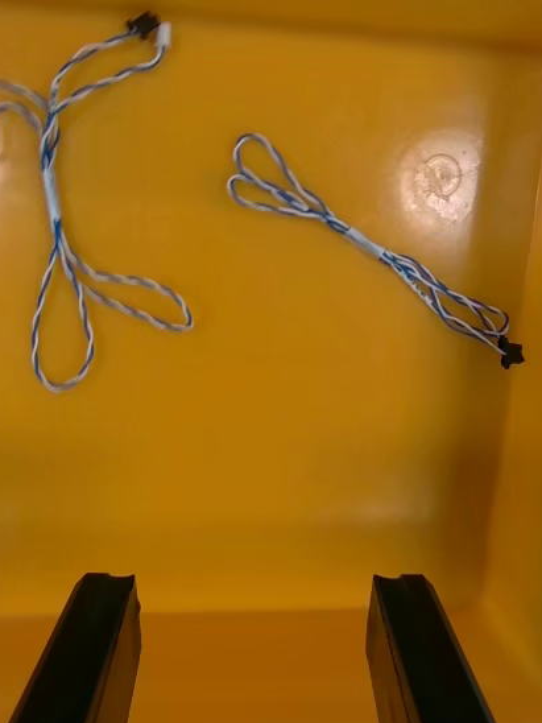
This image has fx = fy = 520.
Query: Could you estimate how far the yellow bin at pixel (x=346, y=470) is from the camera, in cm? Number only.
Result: 25.1
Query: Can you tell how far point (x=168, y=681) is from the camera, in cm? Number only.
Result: 23.2
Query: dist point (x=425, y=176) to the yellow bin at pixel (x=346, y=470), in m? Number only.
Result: 0.139
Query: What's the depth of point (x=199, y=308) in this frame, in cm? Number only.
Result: 22.4
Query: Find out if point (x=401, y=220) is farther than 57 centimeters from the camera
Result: no
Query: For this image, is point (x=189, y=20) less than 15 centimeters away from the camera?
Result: no
